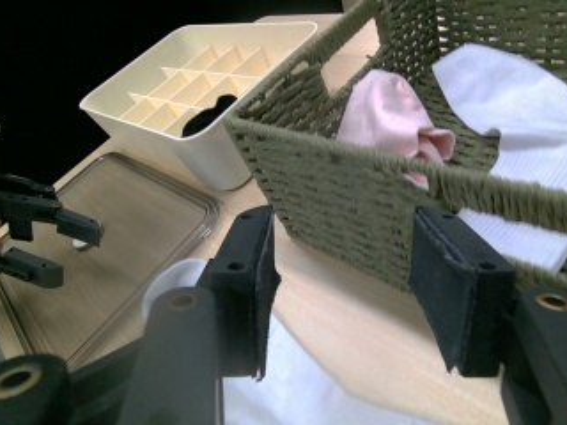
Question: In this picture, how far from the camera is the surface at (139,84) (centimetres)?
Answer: 56.2 cm

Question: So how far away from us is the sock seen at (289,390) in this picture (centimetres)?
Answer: 23.6 cm

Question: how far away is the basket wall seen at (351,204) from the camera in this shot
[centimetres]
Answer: 21.1 cm

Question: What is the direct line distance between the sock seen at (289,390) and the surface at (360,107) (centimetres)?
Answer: 20.5 cm

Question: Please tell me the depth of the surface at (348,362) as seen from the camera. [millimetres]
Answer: 233 mm

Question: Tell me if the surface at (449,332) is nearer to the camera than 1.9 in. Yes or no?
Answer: No

